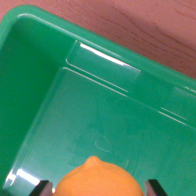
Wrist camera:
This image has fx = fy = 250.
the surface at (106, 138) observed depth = 340 mm
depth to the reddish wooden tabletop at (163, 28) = 341 mm
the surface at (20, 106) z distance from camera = 301 mm
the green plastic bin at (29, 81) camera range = 293 mm
